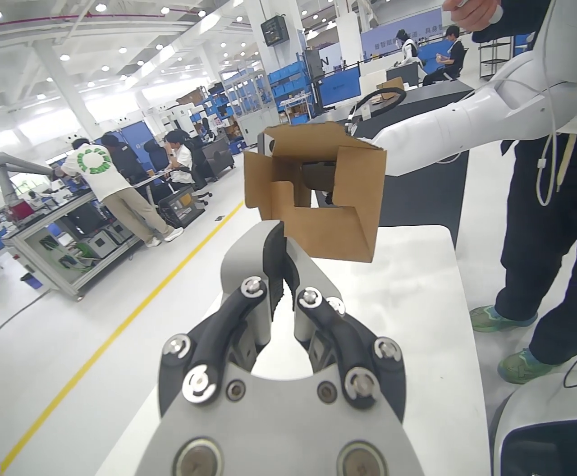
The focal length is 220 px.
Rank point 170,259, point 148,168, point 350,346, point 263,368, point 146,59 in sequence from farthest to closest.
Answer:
point 146,59 > point 148,168 > point 170,259 > point 263,368 > point 350,346

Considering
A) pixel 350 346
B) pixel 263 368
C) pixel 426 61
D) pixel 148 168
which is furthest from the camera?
pixel 426 61

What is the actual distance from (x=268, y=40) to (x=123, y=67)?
4245mm

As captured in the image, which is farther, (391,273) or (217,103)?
(217,103)

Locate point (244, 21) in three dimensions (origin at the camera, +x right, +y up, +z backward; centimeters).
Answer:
(-115.9, 680.9, -628.7)

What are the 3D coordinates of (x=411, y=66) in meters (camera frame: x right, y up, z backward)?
(1.827, 2.442, -2.842)

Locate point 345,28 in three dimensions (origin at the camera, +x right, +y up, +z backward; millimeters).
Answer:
(1770, 5877, -5598)

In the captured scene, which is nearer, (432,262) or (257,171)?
(257,171)

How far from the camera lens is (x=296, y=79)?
5941 mm

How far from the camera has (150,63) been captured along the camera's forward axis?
5994 millimetres

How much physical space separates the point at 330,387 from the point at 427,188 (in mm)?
1213

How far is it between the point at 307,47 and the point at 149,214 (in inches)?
259.26

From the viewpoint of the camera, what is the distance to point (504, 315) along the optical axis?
843mm

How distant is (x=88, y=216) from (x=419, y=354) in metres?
3.791

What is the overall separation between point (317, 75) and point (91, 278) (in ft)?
23.785

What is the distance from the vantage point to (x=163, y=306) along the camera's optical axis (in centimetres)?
171.9

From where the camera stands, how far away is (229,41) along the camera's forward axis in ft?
21.274

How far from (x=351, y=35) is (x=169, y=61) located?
5.410 meters

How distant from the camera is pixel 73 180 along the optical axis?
100.20 inches

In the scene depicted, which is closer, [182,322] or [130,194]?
[182,322]

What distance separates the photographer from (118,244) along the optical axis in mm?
2615

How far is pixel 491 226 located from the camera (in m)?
1.313

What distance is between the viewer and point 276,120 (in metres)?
5.905
